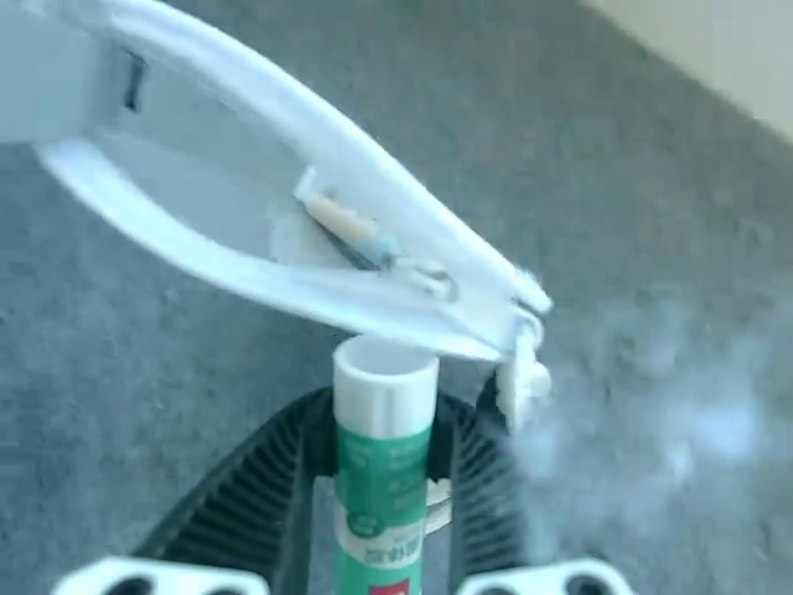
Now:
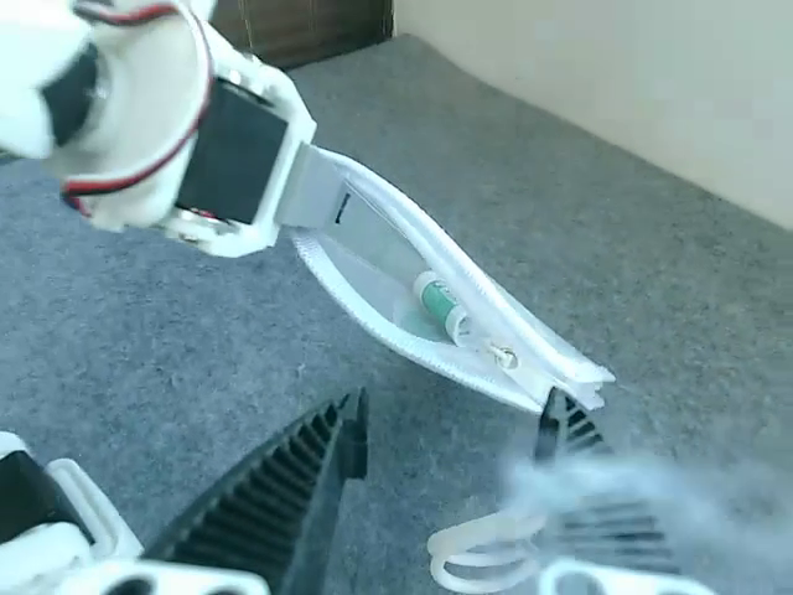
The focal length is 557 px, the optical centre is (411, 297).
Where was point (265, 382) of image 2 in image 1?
[132, 314]
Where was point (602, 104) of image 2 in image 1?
out of view
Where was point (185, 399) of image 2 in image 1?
[26, 338]
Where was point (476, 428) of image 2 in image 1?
hidden
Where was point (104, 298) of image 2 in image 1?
out of view
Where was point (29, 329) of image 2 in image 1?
out of view
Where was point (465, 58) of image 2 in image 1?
out of view
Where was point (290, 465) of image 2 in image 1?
on the gripper
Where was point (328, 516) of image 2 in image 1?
on the gripper
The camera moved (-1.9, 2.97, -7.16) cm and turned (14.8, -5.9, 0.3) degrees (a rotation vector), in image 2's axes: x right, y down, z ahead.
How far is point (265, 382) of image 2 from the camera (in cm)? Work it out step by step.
In image 1: (132, 314)
Lens distortion: small
Without the rotation = (132, 314) rotated by (-14.8, 5.9, -0.3) degrees = (191, 460)
Shift in y = 460 - 382 = 78 px
Pixels from centre = 460 - 297 = 163 px
Depth = (focal length * move down - pixels from centre * move ahead) / shift = (557 * 2.97 - 163 * (-7.16)) / 78 = (1654.29 - (-1167.08)) / 78 = 2821.37 / 78 = 36.2 cm
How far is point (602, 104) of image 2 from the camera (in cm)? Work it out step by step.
In image 1: out of view, so can't triangulate
Depth ~ 57.4 cm
